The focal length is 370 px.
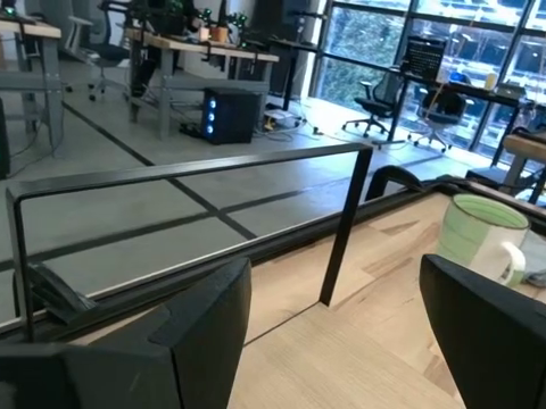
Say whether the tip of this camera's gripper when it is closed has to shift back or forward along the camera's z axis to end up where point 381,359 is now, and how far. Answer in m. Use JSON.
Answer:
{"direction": "forward", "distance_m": 0.193}

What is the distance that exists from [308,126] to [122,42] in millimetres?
2134

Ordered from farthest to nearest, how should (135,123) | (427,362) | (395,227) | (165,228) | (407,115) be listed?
(407,115)
(135,123)
(165,228)
(395,227)
(427,362)

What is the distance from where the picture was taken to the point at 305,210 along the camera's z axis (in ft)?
8.475

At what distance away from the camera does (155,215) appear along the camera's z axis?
2.175 m

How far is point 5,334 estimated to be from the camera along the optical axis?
0.913 feet

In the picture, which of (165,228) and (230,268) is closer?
(230,268)

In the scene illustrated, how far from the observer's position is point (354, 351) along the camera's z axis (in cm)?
30.6

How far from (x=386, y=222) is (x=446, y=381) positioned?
0.984ft

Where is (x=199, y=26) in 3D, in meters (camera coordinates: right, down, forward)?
(-0.638, -1.563, 3.293)

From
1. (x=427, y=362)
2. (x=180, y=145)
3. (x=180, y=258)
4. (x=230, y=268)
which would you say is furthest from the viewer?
(x=180, y=145)

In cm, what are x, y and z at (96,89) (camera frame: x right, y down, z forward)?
(-187.5, -122.9, 406.4)

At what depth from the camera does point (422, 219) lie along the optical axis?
610mm

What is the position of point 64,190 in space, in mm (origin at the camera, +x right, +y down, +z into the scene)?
(-68, -5, 126)

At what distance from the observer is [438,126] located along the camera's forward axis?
4.241 metres

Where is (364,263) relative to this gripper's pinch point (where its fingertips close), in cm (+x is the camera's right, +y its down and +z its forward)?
(9.7, 5.3, 34.8)

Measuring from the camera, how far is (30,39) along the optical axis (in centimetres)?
247.9

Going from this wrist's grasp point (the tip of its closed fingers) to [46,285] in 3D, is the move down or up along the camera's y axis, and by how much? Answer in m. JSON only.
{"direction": "down", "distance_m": 0.042}

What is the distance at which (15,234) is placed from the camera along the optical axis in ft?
0.411

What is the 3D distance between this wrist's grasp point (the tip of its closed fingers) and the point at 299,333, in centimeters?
22.0

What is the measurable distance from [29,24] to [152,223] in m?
1.386

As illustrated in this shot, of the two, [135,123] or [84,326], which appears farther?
[135,123]

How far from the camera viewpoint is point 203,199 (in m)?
2.459

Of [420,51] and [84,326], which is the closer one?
[84,326]

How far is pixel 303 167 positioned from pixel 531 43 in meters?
2.664

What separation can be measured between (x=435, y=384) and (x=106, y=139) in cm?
332.1

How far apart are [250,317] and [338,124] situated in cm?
439.8
